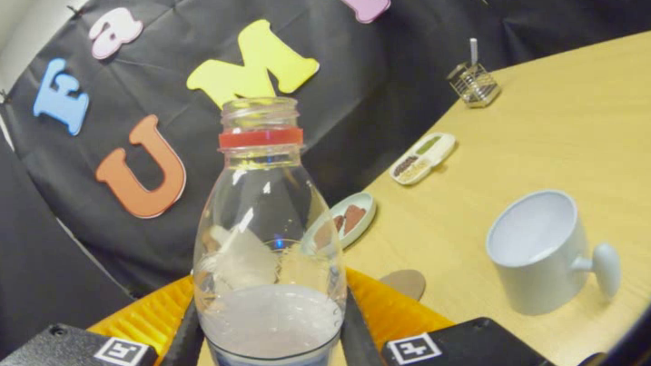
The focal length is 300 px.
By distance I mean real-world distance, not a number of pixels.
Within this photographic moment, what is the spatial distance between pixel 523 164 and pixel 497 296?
25.2 cm

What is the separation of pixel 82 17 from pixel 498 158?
1.519 m

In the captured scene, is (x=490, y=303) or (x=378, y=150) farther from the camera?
(x=378, y=150)

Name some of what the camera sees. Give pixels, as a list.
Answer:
- clear plastic bottle (269, 265)
- white handled cup (541, 253)
- pale wooden table (586, 119)

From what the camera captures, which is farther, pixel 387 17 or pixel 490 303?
pixel 387 17

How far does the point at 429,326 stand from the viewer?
92 mm

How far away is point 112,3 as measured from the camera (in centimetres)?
74.4

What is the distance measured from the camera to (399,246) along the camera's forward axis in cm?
46.7

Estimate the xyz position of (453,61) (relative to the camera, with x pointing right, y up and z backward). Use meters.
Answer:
(0.457, 0.450, -0.867)

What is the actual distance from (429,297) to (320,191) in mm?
590

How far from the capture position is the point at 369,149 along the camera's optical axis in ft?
2.857

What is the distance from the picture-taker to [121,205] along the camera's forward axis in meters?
0.841

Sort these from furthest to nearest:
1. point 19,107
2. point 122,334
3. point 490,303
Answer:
point 19,107 > point 490,303 > point 122,334

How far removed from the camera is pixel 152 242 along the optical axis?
862 mm

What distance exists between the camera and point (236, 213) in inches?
3.74

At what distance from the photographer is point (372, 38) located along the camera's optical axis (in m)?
0.833

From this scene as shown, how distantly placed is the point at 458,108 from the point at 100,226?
129.3cm

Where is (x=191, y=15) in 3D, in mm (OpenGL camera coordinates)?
(-437, 659, -790)
